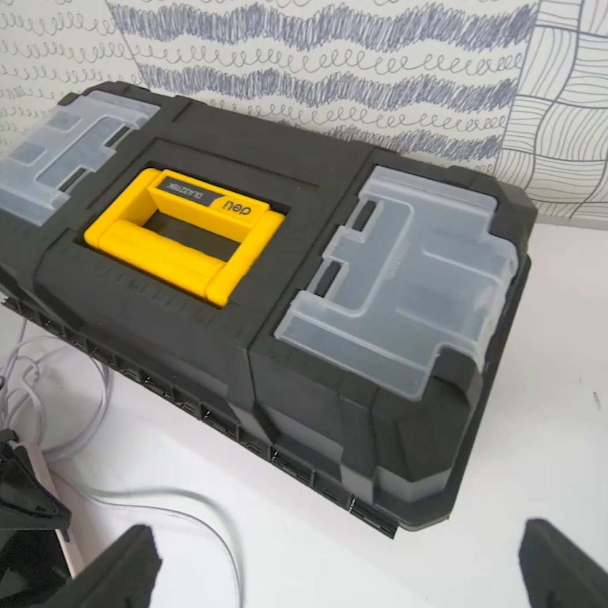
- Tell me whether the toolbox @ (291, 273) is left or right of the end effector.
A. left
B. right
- A. left
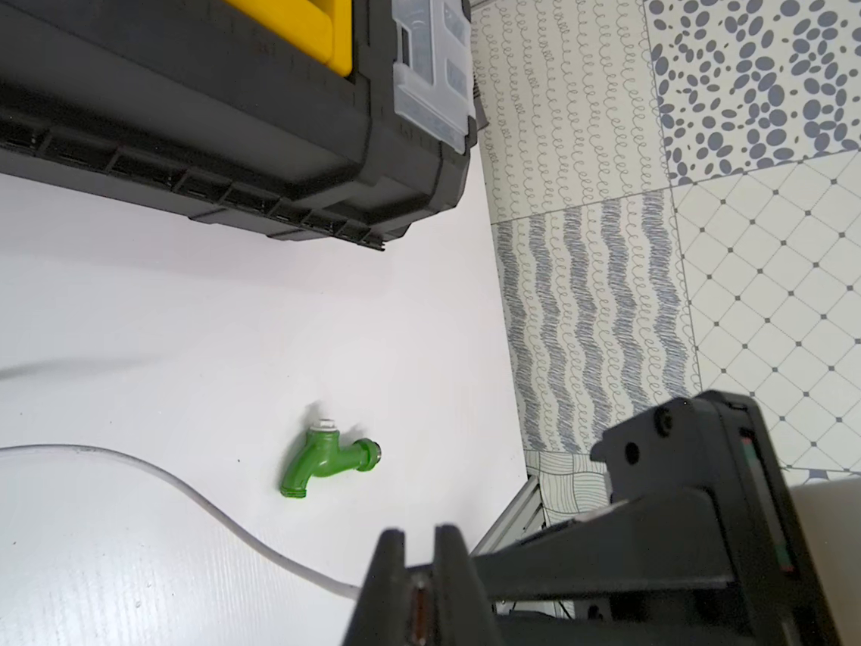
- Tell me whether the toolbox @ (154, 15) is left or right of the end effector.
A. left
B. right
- A. left
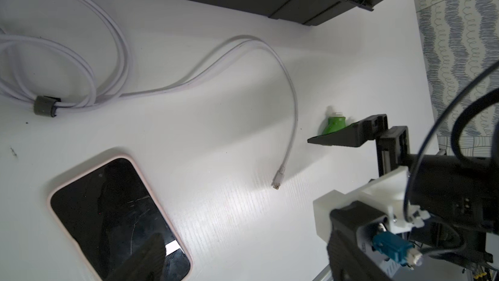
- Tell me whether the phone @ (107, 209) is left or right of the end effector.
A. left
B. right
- A. left
